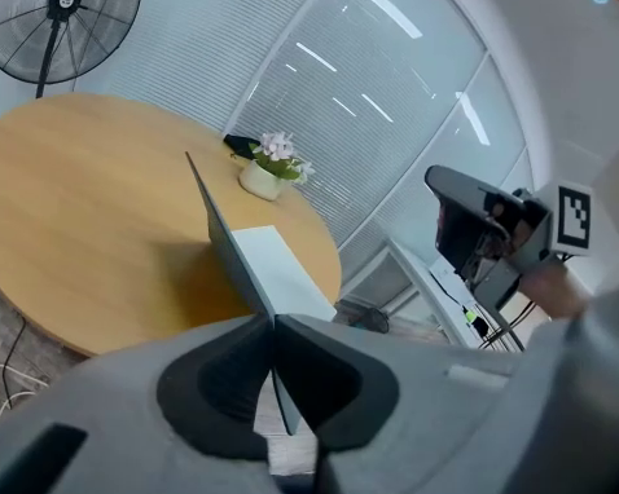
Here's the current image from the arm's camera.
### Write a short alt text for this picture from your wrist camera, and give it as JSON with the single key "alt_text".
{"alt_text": "A gripper holding a thin grey panel near a round wooden table with a potted plant on it"}

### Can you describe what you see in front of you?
I see a gripper at a thin grey and white folded object beside a round wooden table with a potted flower on it, with a fan, glass partitions with blinds and another handheld device with a square black-and-white marker around it.

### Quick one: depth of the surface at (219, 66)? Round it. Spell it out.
sixty-three centimetres

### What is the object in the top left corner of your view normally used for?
It is a fan, normally used to move air and keep people cool.

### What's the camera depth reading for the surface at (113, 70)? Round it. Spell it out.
forty-three centimetres

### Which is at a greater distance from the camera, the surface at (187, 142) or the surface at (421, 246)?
the surface at (421, 246)

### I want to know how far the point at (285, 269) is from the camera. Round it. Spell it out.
thirty-two centimetres

